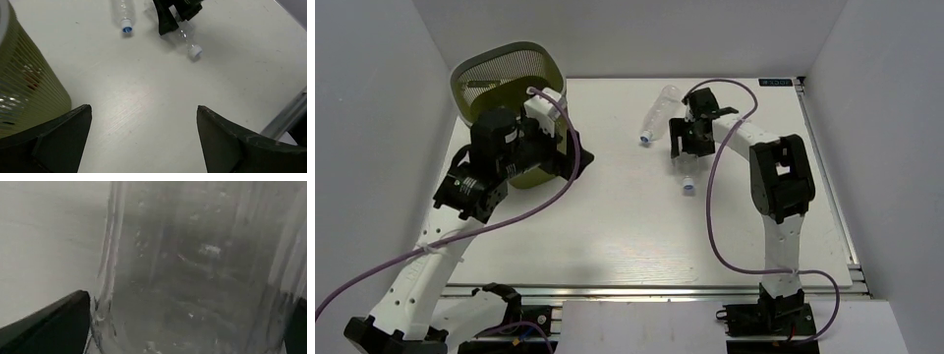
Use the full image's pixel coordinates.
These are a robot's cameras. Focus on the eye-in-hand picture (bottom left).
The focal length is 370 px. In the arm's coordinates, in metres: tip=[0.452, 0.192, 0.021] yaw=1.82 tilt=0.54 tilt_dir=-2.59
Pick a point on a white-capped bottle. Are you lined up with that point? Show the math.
White-capped bottle: pixel (211, 265)
Spot straight below the gripper: (186, 299)
Error right in the image ~ 0.009 m
Error up in the image ~ 0.016 m
Image right, in the arm's axes = (cos(yaw), sin(yaw)) = (cos(1.82), sin(1.82)) = (-0.247, 0.969)
Image up, in the arm's axes = (-sin(yaw), cos(yaw)) = (-0.969, -0.247)
Move = error right * image right + error up * image up = 0.009 * (-0.247, 0.969) + 0.016 * (-0.969, -0.247) = (-0.018, 0.005) m
Target = tip + move = (0.452, 0.192) + (-0.018, 0.005) = (0.434, 0.197) m
Distance to move = sqrt((-0.018)**2 + 0.005**2) = 0.019 m
Lined up (within 0.02 m)? 0.019 < 0.02, so yes
